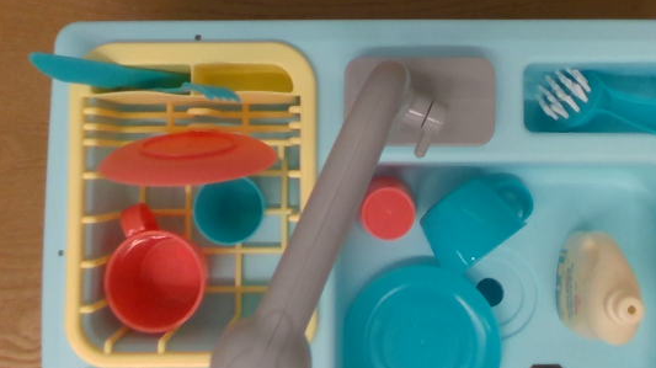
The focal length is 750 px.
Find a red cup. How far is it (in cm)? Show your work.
Position in the image: (155, 273)
Edges: (140, 330), (169, 233)
Span in pixels = √((169 - 140)² + (330 - 233)²) = 101 px
Real span ≈ 5.8 cm
Depth = focal length × real span / span in pixels = 750 × 5.8 / 101 = 43.1 cm
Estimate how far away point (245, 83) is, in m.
0.448
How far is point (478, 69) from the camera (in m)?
0.411
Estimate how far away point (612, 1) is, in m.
0.523
